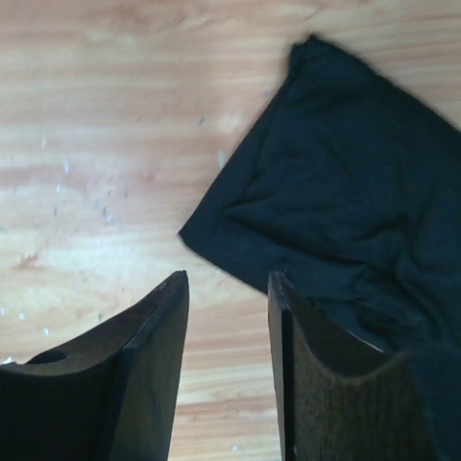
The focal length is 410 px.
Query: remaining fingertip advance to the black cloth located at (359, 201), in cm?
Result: ~10.3 cm
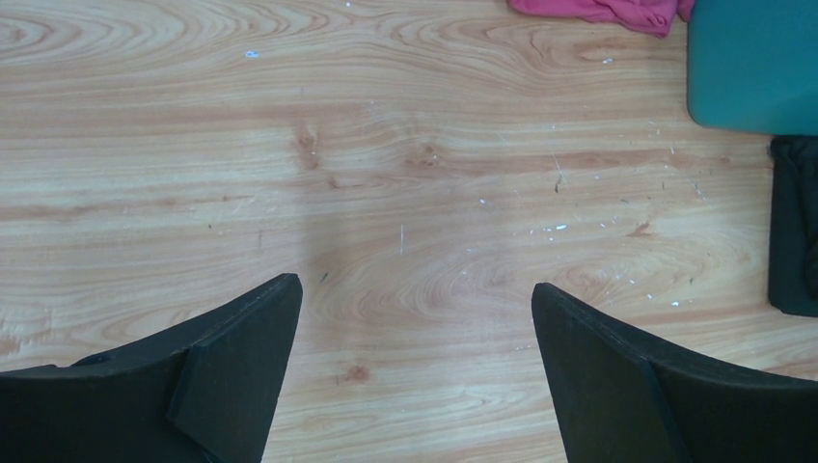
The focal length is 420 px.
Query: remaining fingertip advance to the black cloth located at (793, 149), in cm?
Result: ~22.2 cm
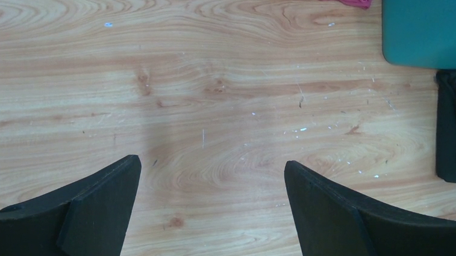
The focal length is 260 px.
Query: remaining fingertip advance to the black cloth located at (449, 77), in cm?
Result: ~21.9 cm
